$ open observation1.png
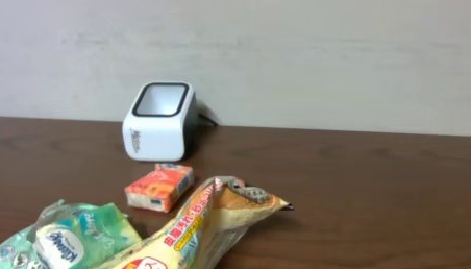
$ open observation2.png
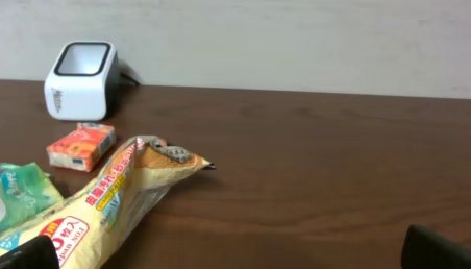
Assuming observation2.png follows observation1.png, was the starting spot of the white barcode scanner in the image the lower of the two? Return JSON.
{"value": "yes"}
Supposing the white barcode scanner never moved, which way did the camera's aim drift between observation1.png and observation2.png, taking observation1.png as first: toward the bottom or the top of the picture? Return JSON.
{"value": "the bottom"}
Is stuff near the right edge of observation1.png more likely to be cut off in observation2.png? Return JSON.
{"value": "no"}
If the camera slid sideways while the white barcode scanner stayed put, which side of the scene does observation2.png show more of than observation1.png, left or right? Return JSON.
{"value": "right"}
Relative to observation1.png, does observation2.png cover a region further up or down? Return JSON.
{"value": "down"}
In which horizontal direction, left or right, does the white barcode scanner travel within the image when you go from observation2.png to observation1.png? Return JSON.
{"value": "right"}
